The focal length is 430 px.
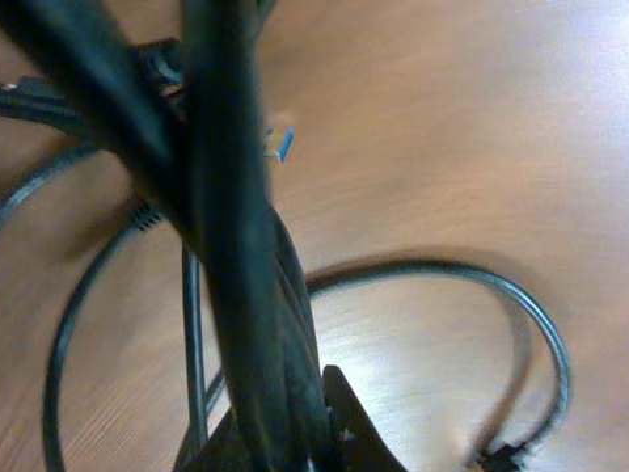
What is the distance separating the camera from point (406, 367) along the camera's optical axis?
19.8 cm

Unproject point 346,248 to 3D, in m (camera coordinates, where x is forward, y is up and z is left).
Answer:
(0.169, -0.005, -0.013)

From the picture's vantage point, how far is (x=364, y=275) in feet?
0.572

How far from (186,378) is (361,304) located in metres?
0.083

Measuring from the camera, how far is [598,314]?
0.185 m

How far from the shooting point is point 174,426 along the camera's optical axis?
21.4 cm

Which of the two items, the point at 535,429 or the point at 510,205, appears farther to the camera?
the point at 535,429

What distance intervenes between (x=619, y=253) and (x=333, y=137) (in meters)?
0.125

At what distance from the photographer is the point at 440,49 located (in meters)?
0.136

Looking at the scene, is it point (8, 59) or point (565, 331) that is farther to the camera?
point (565, 331)

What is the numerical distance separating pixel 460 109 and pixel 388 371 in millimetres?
120

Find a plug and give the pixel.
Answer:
(502, 458)

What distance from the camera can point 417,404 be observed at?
0.208 meters

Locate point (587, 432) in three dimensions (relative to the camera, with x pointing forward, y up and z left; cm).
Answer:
(22.0, -10.1, -14.1)

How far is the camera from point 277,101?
0.143 meters

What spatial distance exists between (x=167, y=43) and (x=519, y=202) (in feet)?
0.444

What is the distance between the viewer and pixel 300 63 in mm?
138

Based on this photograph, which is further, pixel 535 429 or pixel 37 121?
pixel 535 429
